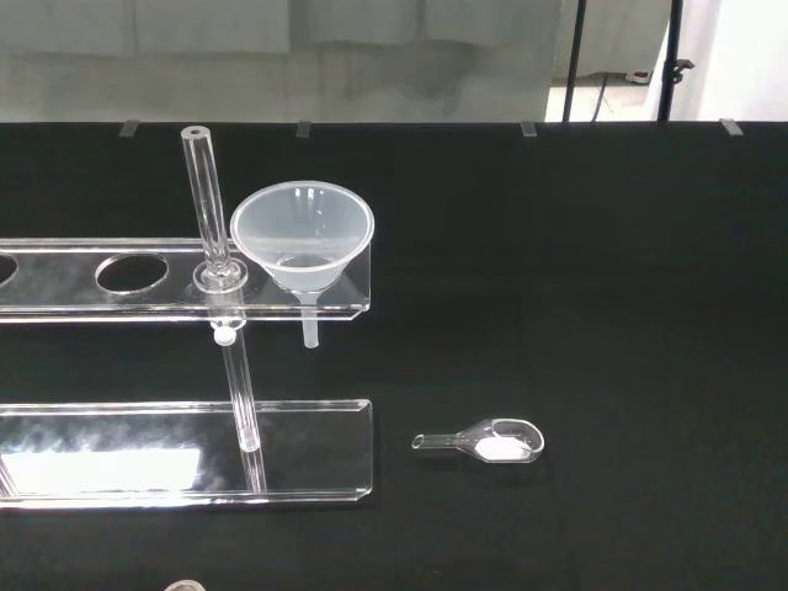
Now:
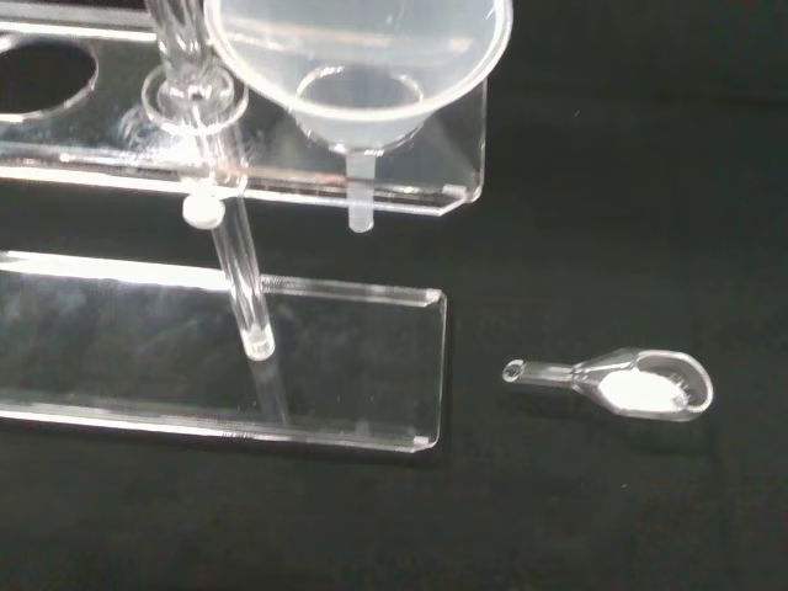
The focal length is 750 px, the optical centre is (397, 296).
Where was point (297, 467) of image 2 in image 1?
[279, 516]
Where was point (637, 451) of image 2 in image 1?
[502, 485]
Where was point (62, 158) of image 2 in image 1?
[154, 309]
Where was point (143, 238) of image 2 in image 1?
[165, 386]
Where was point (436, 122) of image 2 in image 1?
[345, 276]
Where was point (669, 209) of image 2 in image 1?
[516, 339]
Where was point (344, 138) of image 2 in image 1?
[298, 285]
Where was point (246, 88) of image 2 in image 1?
[247, 268]
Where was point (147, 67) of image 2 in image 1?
[195, 263]
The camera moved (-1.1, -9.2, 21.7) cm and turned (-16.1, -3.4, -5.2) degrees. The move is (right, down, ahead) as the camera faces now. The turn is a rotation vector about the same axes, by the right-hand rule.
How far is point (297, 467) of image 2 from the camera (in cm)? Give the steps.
Match in image 1: (279, 516)
Lens distortion: small
Corrected for the turn = (279, 516) rotated by (16.1, 3.4, 5.2) degrees = (319, 290)
Disparity in y = 290 - 467 = -177 px
Pixels from centre = 290 - 296 = -6 px
Depth = (focal length * move down - pixels from centre * move ahead) / disparity = (750 * (-9.2) - (-6) * 21.7) / (-177) = (-6900 - (-130.2)) / (-177) = -6769.8 / (-177) = 38.2 cm
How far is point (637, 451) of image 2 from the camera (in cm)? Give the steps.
Match in image 1: (502, 485)
Lens distortion: small
Corrected for the turn = (502, 485) rotated by (16.1, 3.4, 5.2) degrees = (536, 282)
Disparity in y = 282 - 451 = -169 px
Pixels from centre = 282 - 296 = -14 px
Depth = (focal length * move down - pixels from centre * move ahead) / disparity = (750 * (-9.2) - (-14) * 21.7) / (-169) = (-6900 - (-303.8)) / (-169) = -6596.2 / (-169) = 39.0 cm
